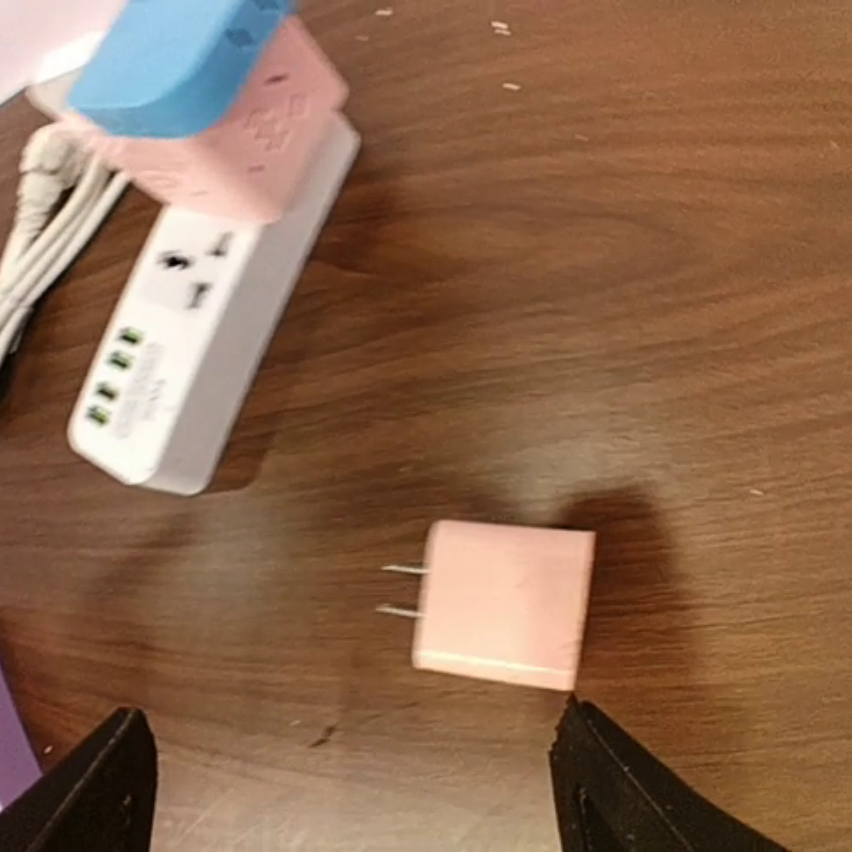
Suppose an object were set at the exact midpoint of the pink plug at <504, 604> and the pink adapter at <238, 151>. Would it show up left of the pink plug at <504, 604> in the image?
Yes

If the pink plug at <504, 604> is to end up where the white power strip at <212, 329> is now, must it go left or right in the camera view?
Left

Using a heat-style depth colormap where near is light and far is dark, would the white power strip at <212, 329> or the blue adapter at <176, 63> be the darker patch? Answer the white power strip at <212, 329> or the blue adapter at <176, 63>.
The white power strip

